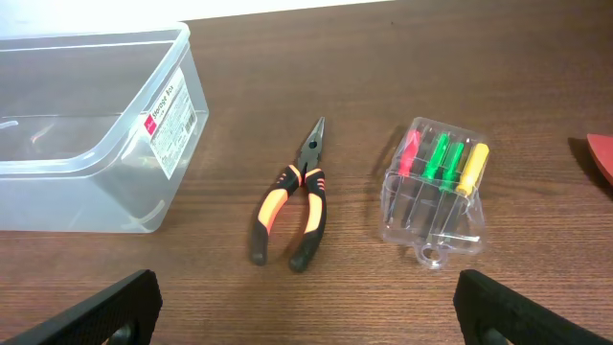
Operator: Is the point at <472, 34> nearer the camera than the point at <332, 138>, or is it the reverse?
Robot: the point at <332, 138>
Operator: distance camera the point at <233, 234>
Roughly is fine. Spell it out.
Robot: twenty-six centimetres
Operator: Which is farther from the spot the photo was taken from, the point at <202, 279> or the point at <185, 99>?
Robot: the point at <185, 99>
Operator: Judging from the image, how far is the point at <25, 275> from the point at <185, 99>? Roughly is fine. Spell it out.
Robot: twenty centimetres
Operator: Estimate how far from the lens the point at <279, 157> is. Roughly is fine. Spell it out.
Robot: thirty-one centimetres
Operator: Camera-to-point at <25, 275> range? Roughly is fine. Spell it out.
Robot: twenty-five centimetres
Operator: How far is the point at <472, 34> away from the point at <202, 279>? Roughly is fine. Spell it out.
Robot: forty-six centimetres
